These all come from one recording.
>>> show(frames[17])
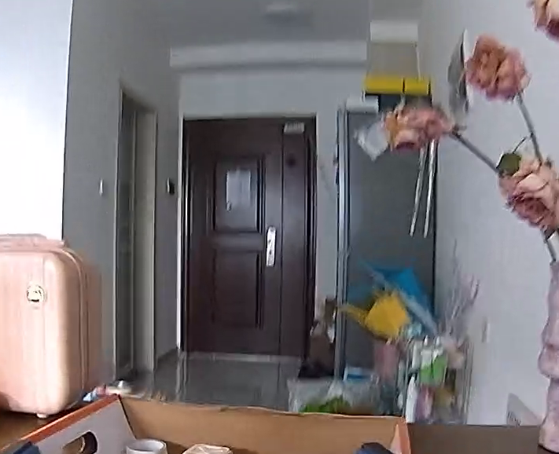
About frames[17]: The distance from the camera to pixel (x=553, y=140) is 1.35 m.
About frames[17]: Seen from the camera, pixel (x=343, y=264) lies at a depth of 3.29 m.
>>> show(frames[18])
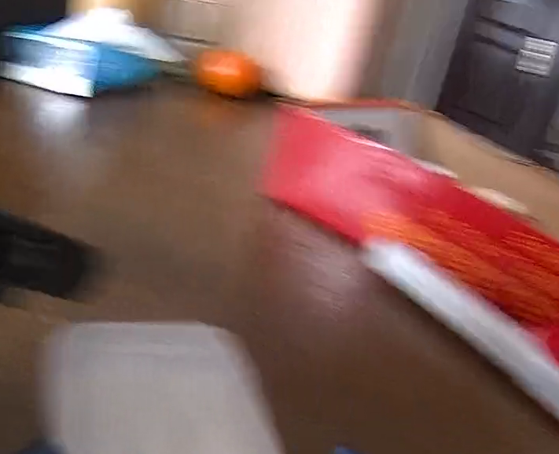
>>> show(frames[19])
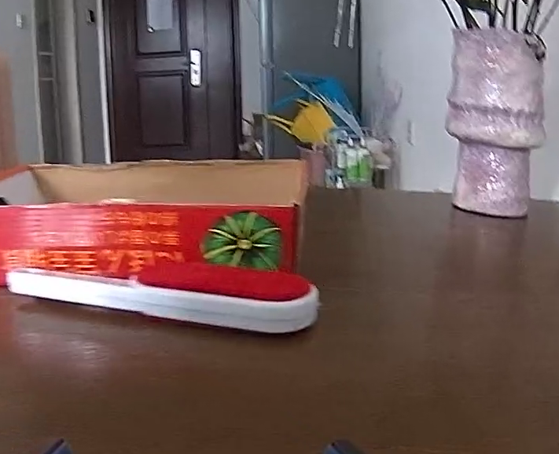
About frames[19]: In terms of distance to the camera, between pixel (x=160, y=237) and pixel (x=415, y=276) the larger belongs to pixel (x=415, y=276).
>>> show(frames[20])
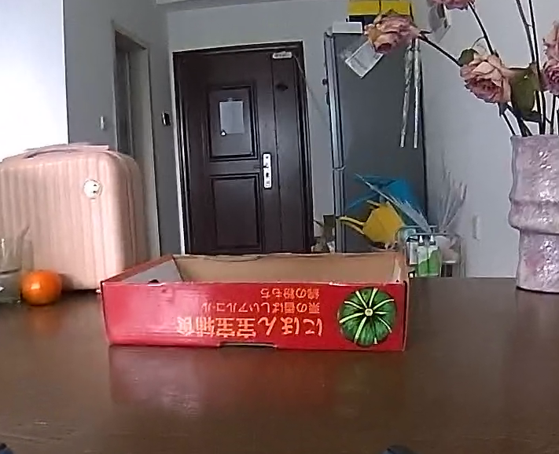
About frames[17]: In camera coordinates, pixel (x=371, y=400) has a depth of 2.70 m.
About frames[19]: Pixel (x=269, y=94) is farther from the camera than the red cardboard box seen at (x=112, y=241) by 2.85 m.
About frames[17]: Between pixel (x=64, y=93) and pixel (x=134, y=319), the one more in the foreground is pixel (x=64, y=93).
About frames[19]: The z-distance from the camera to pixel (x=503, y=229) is 0.66 m.
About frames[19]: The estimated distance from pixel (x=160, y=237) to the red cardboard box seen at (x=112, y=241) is 0.04 m.
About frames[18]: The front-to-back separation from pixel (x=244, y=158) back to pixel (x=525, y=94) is 3.97 m.
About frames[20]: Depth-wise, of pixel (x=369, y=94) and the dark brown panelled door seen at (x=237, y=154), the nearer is pixel (x=369, y=94).
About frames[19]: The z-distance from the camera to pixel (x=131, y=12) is 4.74 m.
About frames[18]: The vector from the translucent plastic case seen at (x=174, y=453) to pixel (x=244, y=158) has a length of 0.39 m.
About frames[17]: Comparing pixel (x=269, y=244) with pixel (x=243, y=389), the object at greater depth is pixel (x=269, y=244).
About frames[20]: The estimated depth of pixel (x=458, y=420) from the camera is 0.40 m.
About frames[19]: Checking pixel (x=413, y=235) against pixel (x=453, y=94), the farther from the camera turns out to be pixel (x=453, y=94).
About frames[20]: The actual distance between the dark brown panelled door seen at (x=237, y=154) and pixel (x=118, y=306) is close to 4.70 m.
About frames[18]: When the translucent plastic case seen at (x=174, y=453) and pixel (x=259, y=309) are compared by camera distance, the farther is pixel (x=259, y=309).
